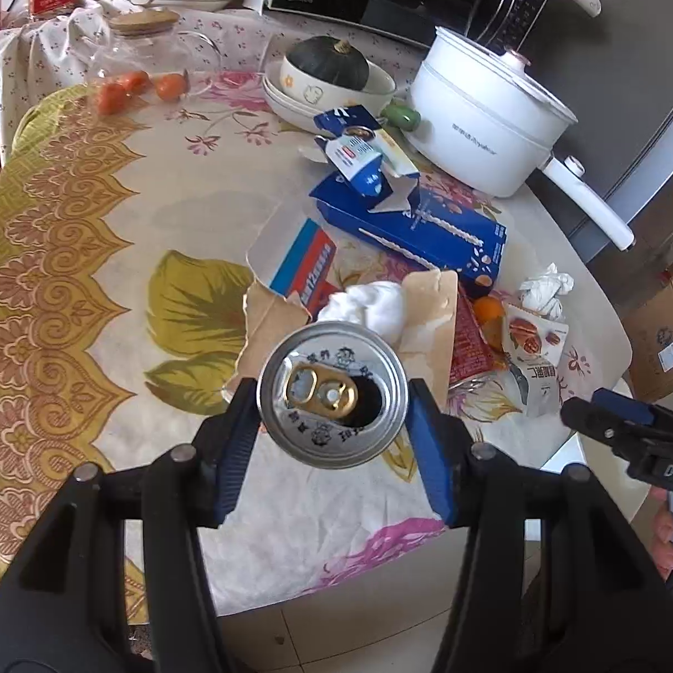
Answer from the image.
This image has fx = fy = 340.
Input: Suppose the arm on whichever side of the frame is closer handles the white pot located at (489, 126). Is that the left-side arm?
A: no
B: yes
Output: A
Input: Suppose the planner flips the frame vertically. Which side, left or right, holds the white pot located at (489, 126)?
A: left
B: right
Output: B
